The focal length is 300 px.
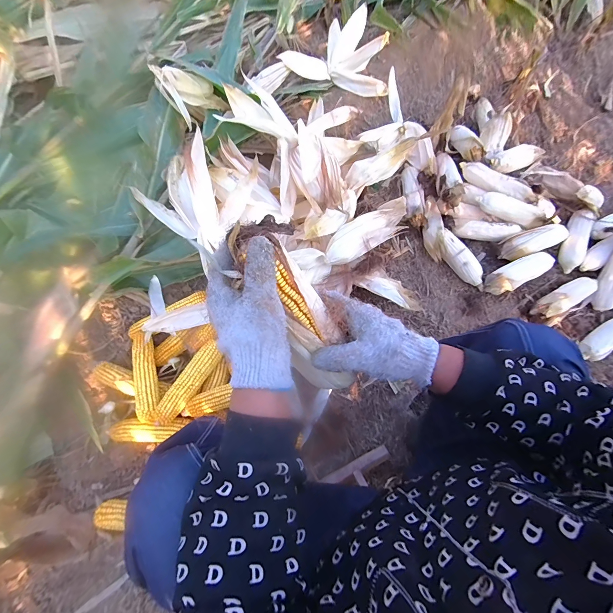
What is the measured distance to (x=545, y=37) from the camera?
3.988ft

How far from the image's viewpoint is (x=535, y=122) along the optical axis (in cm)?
111.5

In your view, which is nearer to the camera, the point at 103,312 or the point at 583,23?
the point at 103,312

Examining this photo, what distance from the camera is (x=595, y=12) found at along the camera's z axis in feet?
3.944

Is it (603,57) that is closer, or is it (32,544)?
(32,544)

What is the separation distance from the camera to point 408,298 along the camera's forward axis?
0.812 meters

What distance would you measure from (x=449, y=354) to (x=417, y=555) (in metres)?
0.198

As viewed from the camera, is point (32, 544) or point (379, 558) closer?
point (379, 558)

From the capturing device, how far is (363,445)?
0.745 m

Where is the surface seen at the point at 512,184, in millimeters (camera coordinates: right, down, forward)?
(629, -375, 911)

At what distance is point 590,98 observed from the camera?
121.8 centimetres

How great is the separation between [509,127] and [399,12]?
744 millimetres

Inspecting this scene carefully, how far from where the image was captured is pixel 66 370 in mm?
699

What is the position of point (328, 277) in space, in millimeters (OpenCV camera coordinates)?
(60, -79, 804)

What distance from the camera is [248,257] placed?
0.275 metres

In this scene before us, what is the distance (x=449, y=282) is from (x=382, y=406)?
0.427m

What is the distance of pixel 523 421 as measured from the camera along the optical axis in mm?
320

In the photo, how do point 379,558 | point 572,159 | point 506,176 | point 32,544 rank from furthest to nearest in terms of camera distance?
point 572,159 > point 506,176 > point 32,544 > point 379,558

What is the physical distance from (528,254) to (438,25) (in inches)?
36.92

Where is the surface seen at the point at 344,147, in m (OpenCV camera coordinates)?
(0.107, -0.444, 0.832)

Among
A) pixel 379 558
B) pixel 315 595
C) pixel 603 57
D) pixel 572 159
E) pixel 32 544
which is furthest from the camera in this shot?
pixel 603 57

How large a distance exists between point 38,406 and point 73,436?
0.344 feet

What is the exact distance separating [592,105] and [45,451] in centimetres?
214.5
